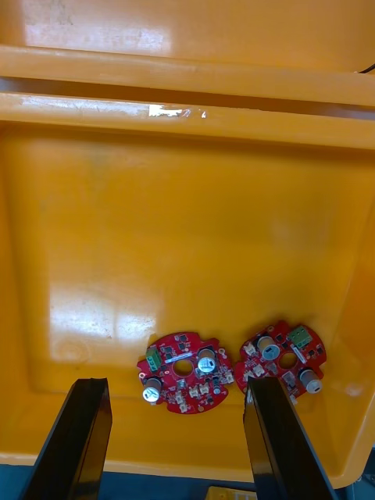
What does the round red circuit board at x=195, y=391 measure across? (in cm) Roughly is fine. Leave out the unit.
7
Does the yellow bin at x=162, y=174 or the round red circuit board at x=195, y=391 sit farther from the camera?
round red circuit board
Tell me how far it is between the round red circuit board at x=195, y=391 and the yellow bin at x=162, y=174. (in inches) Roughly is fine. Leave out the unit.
8
